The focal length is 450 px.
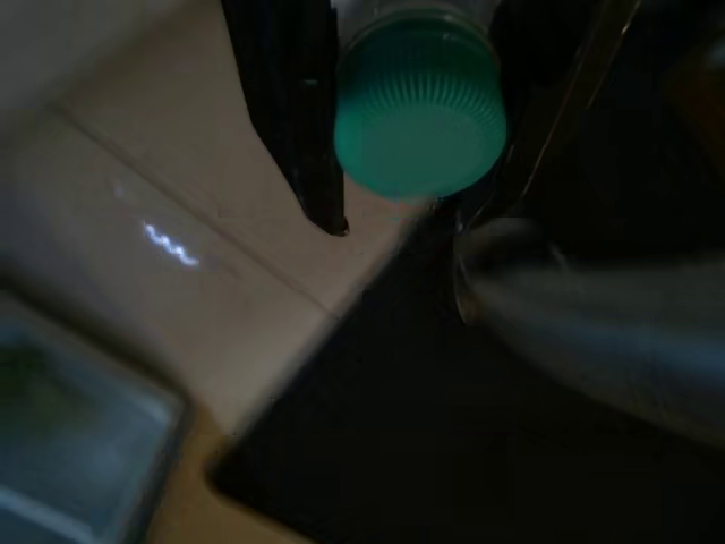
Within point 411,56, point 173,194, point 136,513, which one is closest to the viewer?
point 411,56

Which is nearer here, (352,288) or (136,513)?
(136,513)

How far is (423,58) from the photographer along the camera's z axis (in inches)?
2.54

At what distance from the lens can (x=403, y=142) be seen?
0.07 meters

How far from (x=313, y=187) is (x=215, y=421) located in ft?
2.77

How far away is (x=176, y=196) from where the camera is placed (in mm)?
709

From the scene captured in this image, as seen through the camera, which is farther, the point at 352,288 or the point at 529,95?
the point at 352,288

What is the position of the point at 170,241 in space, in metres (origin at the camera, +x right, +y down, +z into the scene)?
(-0.317, -0.065, 0.736)

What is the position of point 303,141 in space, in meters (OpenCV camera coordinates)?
(-0.010, -0.023, 0.074)

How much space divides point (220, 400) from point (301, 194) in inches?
32.19

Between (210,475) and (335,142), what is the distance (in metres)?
0.94

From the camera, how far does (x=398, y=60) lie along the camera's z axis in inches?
2.58

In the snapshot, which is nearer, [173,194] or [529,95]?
[529,95]

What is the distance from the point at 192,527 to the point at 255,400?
331 mm

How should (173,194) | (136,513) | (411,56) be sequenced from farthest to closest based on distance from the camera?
(173,194) > (136,513) > (411,56)

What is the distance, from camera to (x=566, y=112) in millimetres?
70

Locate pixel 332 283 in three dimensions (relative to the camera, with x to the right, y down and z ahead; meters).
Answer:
(-0.054, 0.005, 0.802)

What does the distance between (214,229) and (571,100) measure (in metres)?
0.73

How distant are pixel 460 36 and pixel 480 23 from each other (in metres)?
0.01

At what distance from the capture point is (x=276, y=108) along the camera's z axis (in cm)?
6.8

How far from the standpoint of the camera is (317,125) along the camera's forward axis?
71 mm

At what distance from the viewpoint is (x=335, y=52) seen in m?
0.06

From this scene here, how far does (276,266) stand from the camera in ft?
2.56
